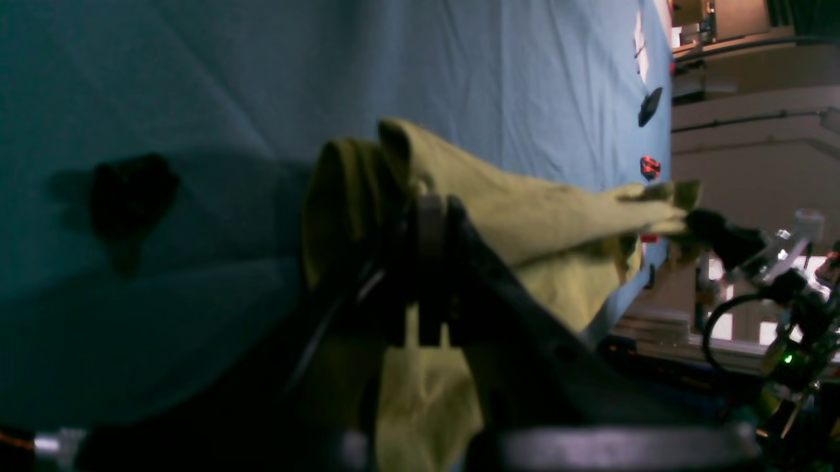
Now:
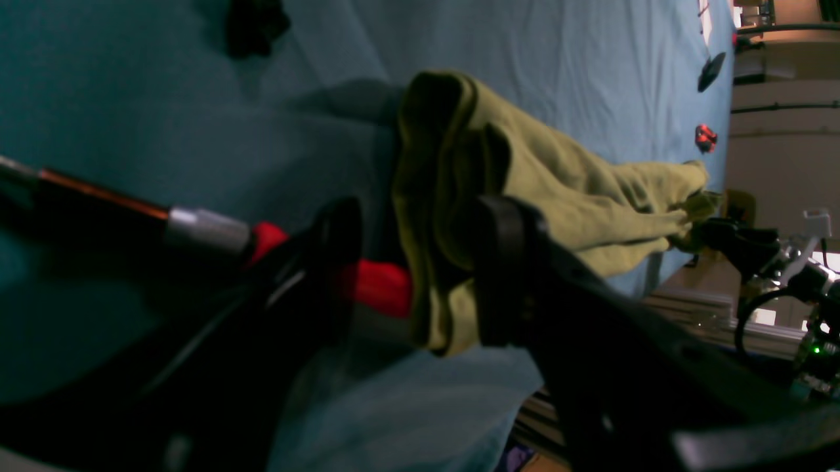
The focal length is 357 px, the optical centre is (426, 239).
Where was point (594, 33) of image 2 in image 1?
[533, 99]
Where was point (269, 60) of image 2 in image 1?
[153, 225]
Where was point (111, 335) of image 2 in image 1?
out of view
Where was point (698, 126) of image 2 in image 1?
[642, 158]
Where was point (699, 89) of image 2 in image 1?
[640, 124]
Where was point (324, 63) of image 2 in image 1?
[226, 209]
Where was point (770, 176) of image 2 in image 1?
[715, 188]
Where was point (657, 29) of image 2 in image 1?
[596, 79]
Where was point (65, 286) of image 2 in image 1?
out of view
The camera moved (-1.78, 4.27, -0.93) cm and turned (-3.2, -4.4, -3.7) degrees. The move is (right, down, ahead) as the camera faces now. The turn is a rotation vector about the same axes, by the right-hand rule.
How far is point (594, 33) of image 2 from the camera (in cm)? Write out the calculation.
In image 1: (533, 99)
Lens distortion: small
With the camera's turn undone = (533, 99) rotated by (3.2, 4.4, 3.7) degrees = (577, 80)
Parallax in y = 80 - 33 = 47 px
Pixels from centre = 80 - 239 = -159 px
Depth = (focal length · move down - pixels from centre · move ahead) / parallax = (357 · 4.27 - (-159) · (-0.93)) / 47 = (1524.39 - 147.87) / 47 = 1376.52 / 47 = 29.3 cm
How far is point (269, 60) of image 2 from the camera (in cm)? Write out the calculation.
In image 1: (153, 225)
Lens distortion: small
With the camera's turn undone = (153, 225) rotated by (3.2, 4.4, 3.7) degrees = (195, 190)
Parallax in y = 190 - 60 = 130 px
Pixels from centre = 190 - 239 = -49 px
Depth = (focal length · move down - pixels from centre · move ahead) / parallax = (357 · 4.27 - (-49) · (-0.93)) / 130 = (1524.39 - 45.57) / 130 = 1478.82 / 130 = 11.4 cm
